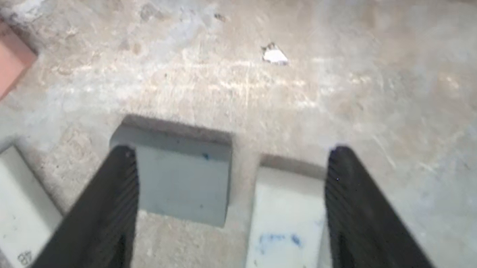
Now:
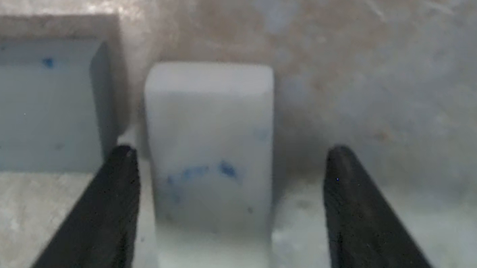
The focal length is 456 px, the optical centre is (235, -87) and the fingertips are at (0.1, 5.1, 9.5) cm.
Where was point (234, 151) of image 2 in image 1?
[300, 229]
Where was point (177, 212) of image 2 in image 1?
[260, 260]
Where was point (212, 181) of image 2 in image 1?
[285, 245]
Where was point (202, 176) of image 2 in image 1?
[280, 241]
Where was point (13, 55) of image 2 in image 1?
[185, 147]
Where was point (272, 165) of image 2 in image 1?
[320, 242]
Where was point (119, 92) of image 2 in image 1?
[234, 179]
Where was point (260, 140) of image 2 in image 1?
[316, 226]
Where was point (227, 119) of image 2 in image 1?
[299, 208]
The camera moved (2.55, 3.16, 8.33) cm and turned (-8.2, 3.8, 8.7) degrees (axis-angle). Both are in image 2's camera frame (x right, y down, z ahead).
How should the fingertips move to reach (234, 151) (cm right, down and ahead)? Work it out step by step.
Match in image 1: (300, 229)
Lens distortion: small
Corrected for the turn = (300, 229) rotated by (8.2, -3.8, -8.7) degrees = (304, 129)
Shift in x = 304 − 234 = 70 px
Pixels from centre = 304 − 235 = 69 px
Depth = (focal length × move right − pixels from centre × move ahead) / shift = (456 × 2.55 − 69 × 8.33) / 70 = (1162.8 − 574.77) / 70 = 588.03 / 70 = 8.4 cm
Right of the camera ≈ 0.0 cm
Down from the camera ≈ 4.1 cm
Offset = (right, down, depth) − fingertips = (0.0, 4.1, 8.4) − (0.1, 5.1, 9.5) = (-0.1, -1.0, -1.1) cm
If I closed now, would that point be between the fingertips? maybe
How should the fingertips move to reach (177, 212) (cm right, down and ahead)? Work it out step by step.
Match in image 1: (260, 260)
Lens distortion: small
Corrected for the turn = (260, 260) rotated by (8.2, -3.8, -8.7) degrees = (272, 161)
Shift in x = 272 − 177 = 95 px
Pixels from centre = 272 − 235 = 37 px
Depth = (focal length × move right − pixels from centre × move ahead) / shift = (456 × 2.55 − 37 × 8.33) / 95 = (1162.8 − 308.21) / 95 = 854.59 / 95 = 9.0 cm
Right of the camera ≈ -1.1 cm
Down from the camera ≈ 5.5 cm
Offset = (right, down, depth) − fingertips = (-1.1, 5.5, 9.0) − (0.1, 5.1, 9.5) = (-1.2, 0.4, -0.5) cm
If I closed now, would that point be between the fingertips? yes
